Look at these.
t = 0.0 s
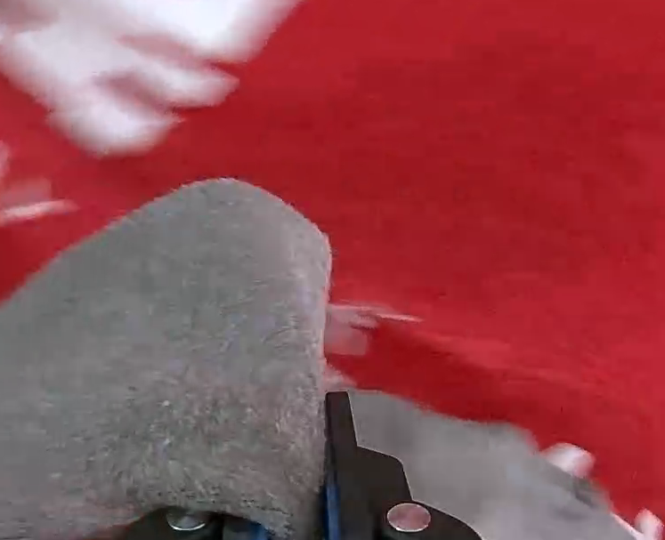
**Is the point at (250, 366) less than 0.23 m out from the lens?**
Yes

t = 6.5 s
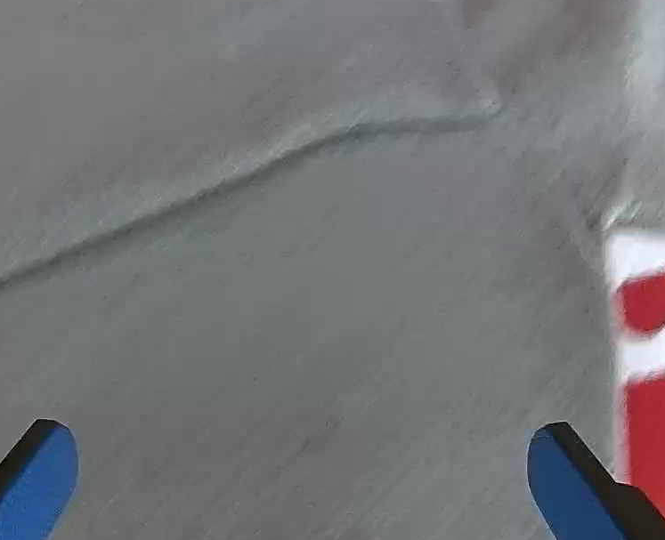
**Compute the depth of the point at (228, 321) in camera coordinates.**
0.183 m

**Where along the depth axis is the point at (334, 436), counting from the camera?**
0.181 m

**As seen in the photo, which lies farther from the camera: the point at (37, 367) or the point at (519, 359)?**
The point at (519, 359)

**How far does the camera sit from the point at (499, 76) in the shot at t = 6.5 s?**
0.221 m

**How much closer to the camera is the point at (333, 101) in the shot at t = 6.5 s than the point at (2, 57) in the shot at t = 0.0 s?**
0.054 m

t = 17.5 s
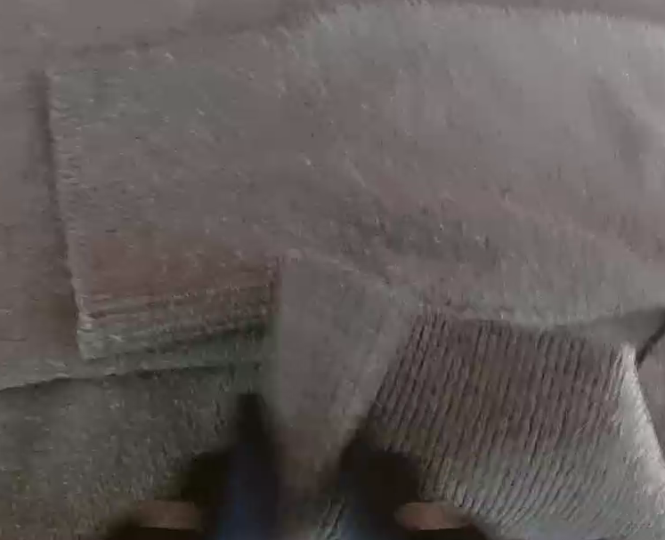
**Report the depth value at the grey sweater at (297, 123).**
0.143 m

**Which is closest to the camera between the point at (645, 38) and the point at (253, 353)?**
The point at (253, 353)

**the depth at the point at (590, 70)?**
0.190 m

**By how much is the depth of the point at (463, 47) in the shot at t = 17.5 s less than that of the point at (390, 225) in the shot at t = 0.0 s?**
0.116 m

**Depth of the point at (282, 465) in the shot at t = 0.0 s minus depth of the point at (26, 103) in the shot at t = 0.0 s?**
-0.171 m

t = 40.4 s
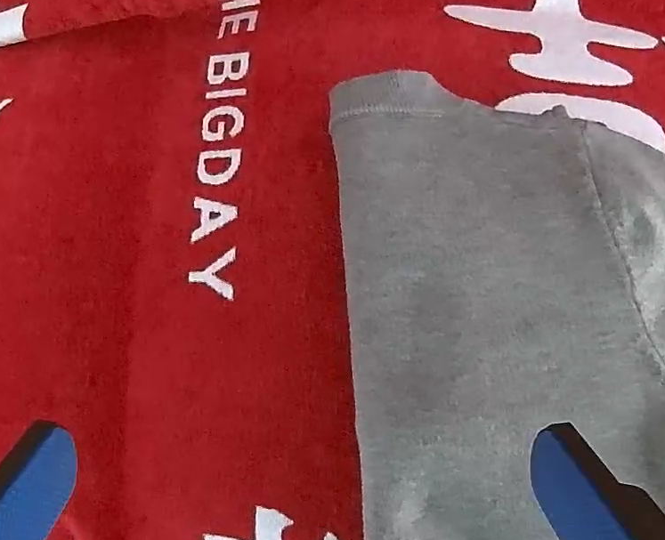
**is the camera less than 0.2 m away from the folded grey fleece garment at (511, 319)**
No

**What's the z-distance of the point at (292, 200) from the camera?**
0.371 m

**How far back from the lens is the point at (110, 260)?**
0.382 m

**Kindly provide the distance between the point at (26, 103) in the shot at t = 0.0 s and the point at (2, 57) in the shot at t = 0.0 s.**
0.034 m

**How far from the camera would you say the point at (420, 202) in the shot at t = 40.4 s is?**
0.312 m

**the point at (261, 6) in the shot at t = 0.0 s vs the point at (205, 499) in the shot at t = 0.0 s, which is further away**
The point at (261, 6) in the shot at t = 0.0 s

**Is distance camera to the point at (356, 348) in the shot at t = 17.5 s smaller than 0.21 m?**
Yes

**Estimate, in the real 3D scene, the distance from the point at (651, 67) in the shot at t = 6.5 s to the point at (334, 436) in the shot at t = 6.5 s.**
0.241 m

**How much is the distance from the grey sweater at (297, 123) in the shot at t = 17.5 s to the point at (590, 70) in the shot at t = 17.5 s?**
0.128 m

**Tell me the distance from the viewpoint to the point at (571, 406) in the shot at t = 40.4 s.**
0.279 m

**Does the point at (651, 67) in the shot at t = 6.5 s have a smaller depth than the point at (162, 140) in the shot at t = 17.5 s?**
No

